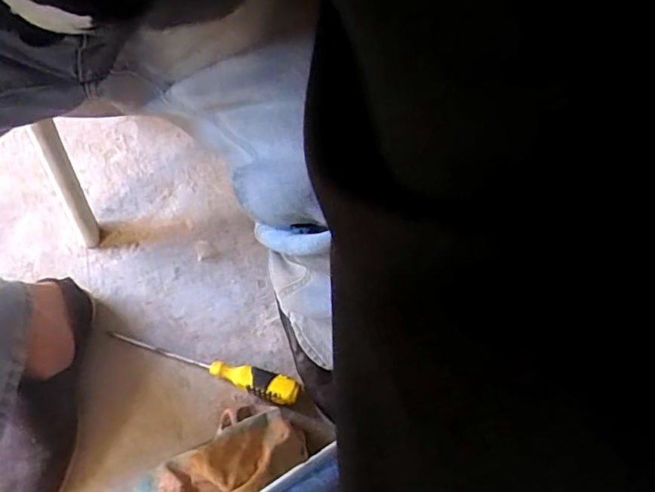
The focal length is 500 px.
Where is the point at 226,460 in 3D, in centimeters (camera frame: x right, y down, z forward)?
(-9.5, 20.3, 47.3)

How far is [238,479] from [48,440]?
0.213 metres

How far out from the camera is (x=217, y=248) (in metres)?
0.664

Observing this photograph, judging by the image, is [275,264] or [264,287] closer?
[275,264]

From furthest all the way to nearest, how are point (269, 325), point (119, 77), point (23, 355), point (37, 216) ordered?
point (37, 216), point (269, 325), point (23, 355), point (119, 77)

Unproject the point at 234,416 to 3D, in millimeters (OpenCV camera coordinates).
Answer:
(-99, 180, 531)

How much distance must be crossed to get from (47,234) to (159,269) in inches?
6.93

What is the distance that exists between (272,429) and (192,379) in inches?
5.06

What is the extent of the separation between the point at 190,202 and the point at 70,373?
0.271 meters

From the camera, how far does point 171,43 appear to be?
0.337 meters

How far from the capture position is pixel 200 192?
28.00 inches

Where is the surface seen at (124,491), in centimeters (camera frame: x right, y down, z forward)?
(-21.4, 26.0, 53.0)

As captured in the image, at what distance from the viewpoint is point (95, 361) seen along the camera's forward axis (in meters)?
0.602

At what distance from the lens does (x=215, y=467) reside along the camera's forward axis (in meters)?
0.468

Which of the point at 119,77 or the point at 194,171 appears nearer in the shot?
the point at 119,77

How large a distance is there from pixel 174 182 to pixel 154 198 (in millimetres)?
36

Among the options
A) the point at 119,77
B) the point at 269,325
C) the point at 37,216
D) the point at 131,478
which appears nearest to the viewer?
the point at 119,77

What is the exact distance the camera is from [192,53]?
1.041 ft

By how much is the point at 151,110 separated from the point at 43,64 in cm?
9.0

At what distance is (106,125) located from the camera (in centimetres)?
77.3

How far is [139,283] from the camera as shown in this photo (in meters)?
0.653

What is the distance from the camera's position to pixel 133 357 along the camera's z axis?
601 millimetres

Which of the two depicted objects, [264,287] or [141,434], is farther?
[264,287]
